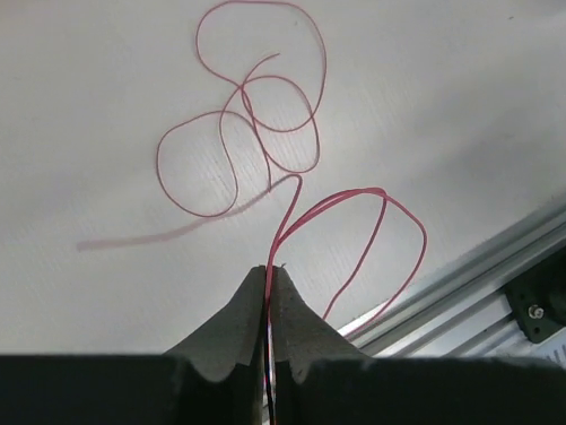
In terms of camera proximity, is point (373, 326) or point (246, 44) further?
point (373, 326)

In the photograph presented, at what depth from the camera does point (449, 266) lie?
0.430m

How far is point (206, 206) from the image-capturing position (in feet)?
1.208

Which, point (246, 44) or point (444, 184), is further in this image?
point (444, 184)

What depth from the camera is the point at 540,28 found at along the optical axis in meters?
0.434

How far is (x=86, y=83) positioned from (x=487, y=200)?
0.380 meters

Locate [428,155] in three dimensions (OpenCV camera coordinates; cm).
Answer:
(13.4, -5.3, 41.4)

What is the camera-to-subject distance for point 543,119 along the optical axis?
442 millimetres

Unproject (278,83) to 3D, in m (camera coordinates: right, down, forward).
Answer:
(-0.006, -0.110, 0.377)

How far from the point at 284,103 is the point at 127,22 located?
0.466 feet

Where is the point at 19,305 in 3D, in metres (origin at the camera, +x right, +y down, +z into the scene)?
(-0.214, 0.075, 0.337)

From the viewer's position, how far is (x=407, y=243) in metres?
0.416

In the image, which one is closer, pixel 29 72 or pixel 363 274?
pixel 29 72

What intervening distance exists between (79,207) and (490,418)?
365 millimetres

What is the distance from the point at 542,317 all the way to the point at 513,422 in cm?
49.3

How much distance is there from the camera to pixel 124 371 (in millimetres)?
30

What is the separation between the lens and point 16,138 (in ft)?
1.087

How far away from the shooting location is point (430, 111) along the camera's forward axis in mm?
412

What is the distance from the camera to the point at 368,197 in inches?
15.85

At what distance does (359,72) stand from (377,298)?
0.682ft

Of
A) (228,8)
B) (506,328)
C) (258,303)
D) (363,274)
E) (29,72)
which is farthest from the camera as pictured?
(506,328)

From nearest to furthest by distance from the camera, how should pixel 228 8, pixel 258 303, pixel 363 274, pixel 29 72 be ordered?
pixel 258 303 < pixel 29 72 < pixel 228 8 < pixel 363 274

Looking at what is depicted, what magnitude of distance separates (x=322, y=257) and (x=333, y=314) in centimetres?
5.6
